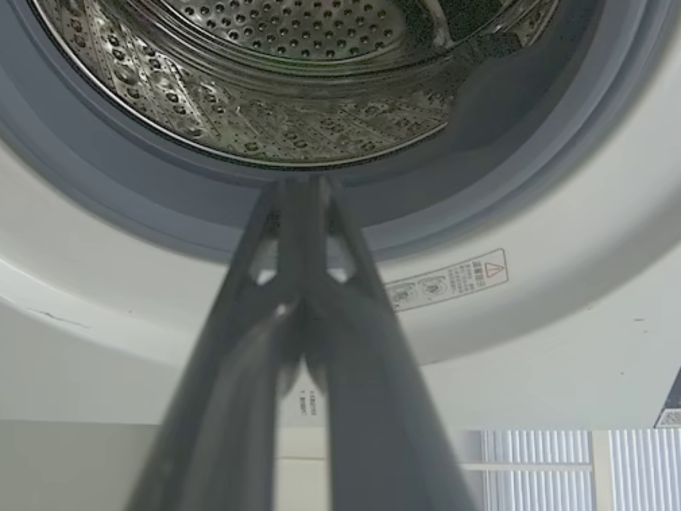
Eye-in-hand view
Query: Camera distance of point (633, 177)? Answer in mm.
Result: I'd say 341 mm.
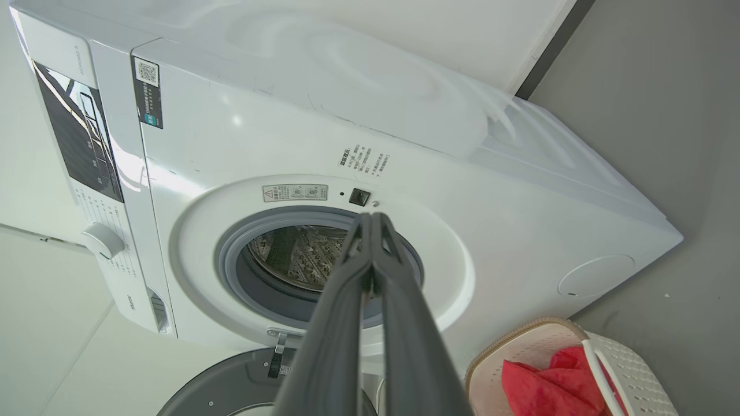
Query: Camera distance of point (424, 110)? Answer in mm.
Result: I'd say 379 mm.
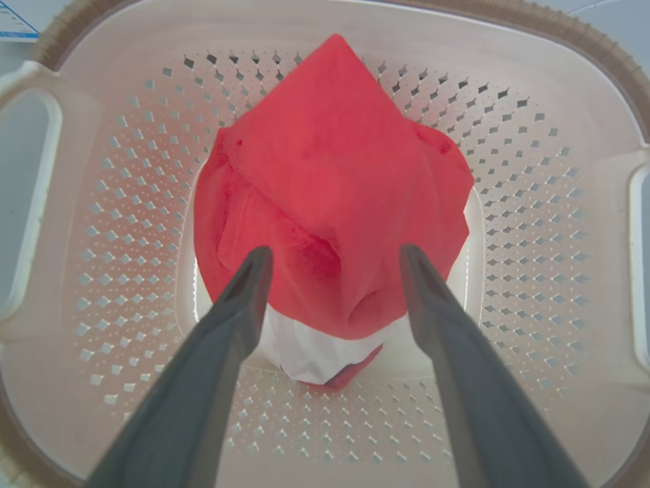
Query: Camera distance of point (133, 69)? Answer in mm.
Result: I'd say 174 mm.
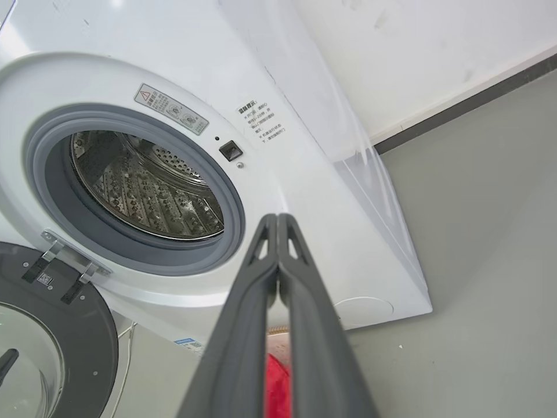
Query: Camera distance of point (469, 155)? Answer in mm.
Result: I'd say 748 mm.
